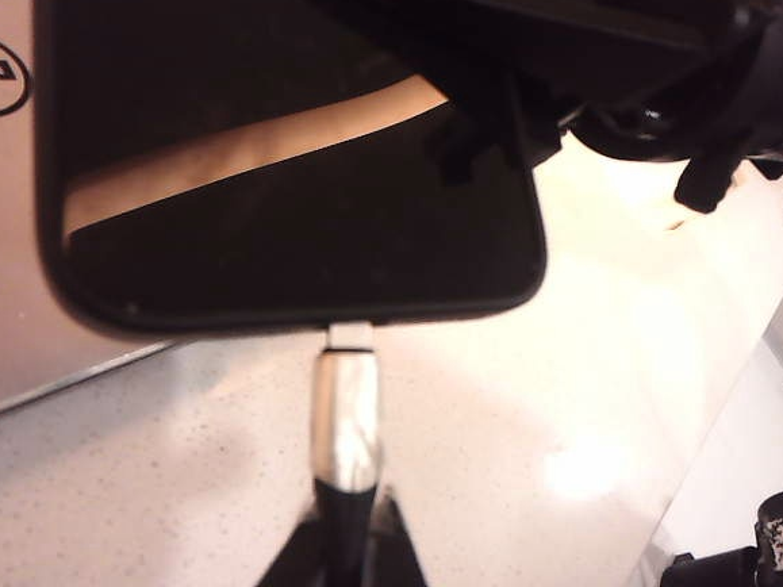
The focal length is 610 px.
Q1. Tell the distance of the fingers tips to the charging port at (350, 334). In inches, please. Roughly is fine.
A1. 1 in, roughly.

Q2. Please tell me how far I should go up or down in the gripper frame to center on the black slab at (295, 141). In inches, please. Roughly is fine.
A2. You'd move 2 in up.

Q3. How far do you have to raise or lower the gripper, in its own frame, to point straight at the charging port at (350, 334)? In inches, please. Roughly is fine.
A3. Shift 1 in up.

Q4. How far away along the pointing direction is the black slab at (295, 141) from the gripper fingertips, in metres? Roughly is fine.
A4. Something like 0.03 m.

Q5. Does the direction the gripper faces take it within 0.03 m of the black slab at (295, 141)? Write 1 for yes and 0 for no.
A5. 0

